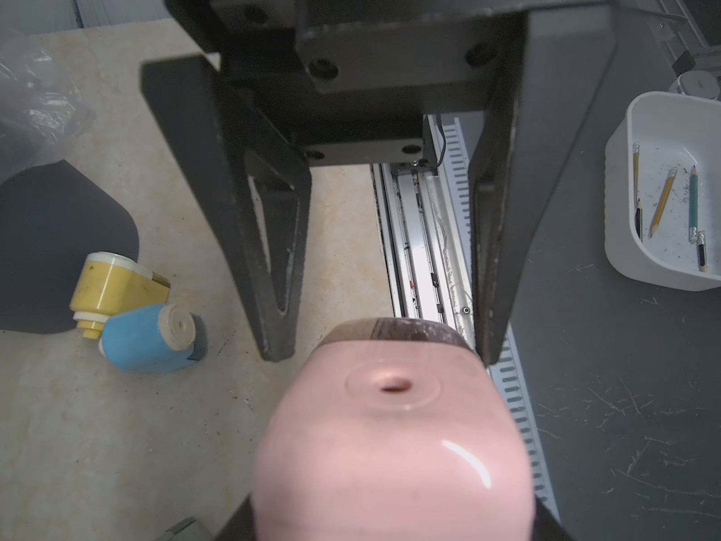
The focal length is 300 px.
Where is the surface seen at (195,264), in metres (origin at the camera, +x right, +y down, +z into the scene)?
(-0.193, -0.005, 0.372)

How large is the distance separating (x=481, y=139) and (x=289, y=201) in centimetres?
7.5

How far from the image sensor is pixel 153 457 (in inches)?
12.80

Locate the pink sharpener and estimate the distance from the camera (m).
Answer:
[391, 445], 0.051 m

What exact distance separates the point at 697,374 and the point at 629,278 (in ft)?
0.415

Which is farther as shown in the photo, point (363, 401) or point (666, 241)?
point (666, 241)

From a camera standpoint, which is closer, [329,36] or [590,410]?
[329,36]

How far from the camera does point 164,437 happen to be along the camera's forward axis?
32.9 cm

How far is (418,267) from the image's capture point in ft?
1.206

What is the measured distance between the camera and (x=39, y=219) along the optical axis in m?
0.280

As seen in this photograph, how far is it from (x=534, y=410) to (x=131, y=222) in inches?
19.89

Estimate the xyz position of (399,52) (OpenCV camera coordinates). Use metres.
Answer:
(0.010, -0.048, 0.073)

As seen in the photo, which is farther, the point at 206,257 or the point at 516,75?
the point at 206,257

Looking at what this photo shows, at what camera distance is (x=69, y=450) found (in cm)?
33.0

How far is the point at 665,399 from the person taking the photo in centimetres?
32.1

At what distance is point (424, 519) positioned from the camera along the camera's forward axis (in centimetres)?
4.8

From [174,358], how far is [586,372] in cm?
44.0

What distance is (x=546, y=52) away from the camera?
0.207ft
